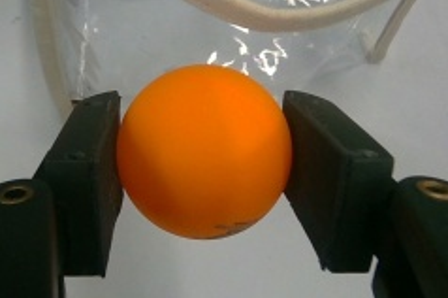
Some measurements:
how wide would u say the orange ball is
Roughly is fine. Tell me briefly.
40 mm wide.
